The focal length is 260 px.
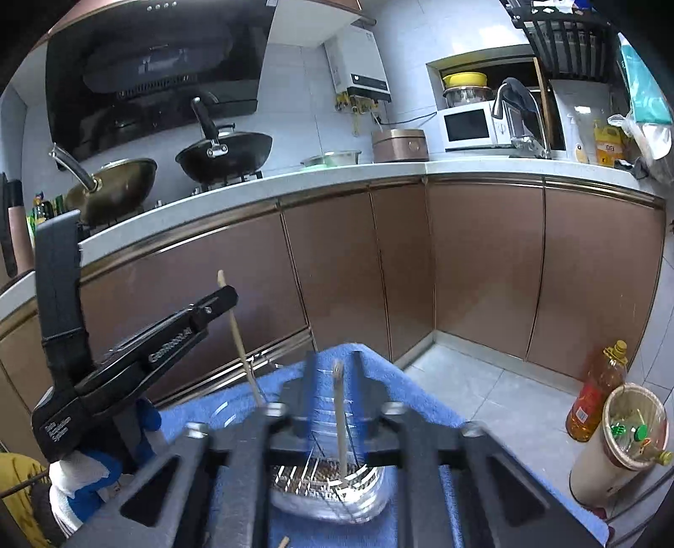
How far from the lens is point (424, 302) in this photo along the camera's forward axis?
3.335ft

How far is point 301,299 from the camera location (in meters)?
0.652

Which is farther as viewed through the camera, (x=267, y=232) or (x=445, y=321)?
(x=445, y=321)

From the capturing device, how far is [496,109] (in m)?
0.691

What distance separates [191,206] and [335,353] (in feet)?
1.311

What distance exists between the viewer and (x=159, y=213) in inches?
15.46

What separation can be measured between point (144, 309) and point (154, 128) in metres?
0.803

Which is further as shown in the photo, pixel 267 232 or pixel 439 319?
pixel 439 319

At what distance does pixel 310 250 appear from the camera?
635 mm

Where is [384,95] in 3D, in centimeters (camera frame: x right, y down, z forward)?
(30.2, -116.6, 117.0)

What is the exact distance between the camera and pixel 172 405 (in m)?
0.468

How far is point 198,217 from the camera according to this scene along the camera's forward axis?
1.460 feet

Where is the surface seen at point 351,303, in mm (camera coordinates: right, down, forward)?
(54, 29, 760)

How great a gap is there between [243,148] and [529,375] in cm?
127.4

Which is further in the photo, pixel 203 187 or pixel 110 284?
pixel 203 187

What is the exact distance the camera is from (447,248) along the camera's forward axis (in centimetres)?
91.2

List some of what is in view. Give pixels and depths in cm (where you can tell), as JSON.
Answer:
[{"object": "clear glass", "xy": [328, 484]}, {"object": "thin metal fork handle", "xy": [340, 422]}, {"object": "small bin", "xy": [623, 438]}, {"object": "oil bottle", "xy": [594, 391]}, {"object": "blue towel", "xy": [414, 395], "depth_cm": 33.9}]

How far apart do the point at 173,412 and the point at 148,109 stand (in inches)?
40.04
